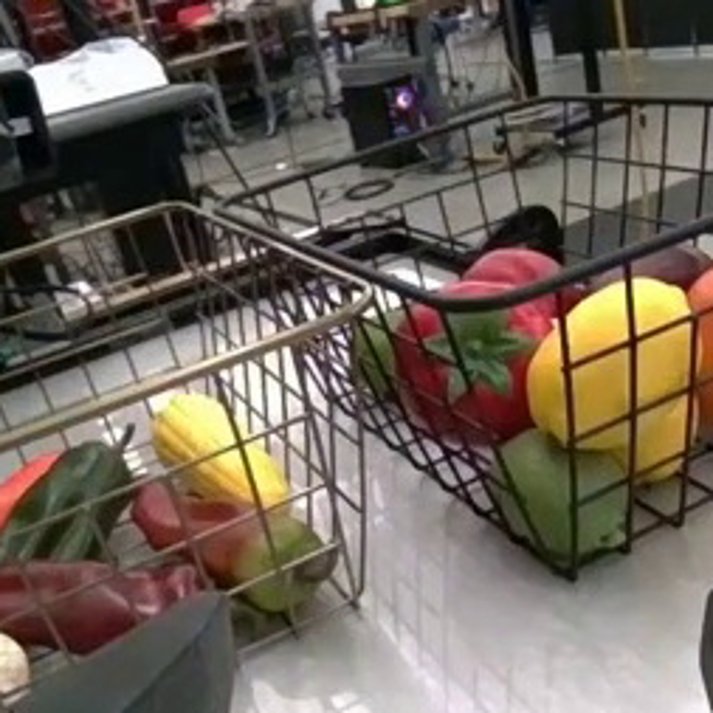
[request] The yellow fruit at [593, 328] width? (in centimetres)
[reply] 4.8 cm
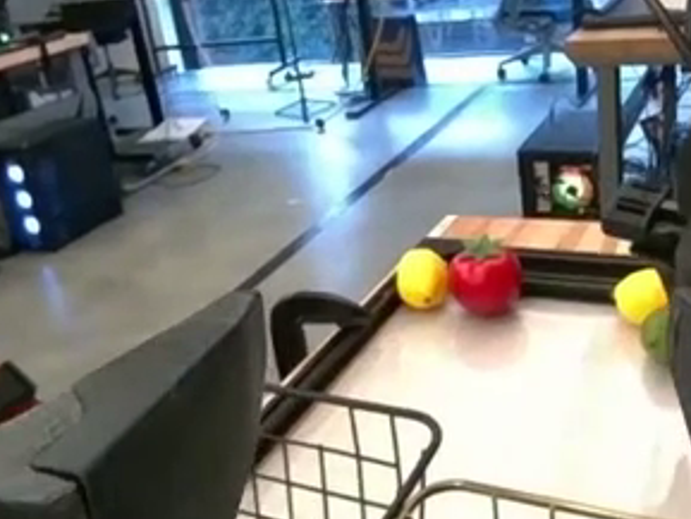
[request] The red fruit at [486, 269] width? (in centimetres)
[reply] 6.7 cm
